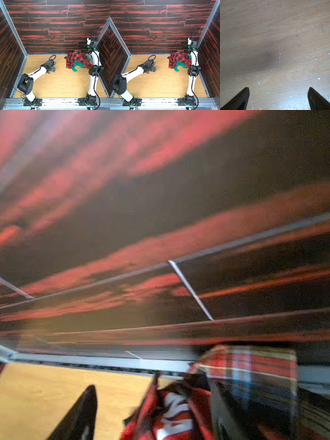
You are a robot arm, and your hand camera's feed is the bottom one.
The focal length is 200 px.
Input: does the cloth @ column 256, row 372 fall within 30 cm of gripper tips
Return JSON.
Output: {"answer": true}
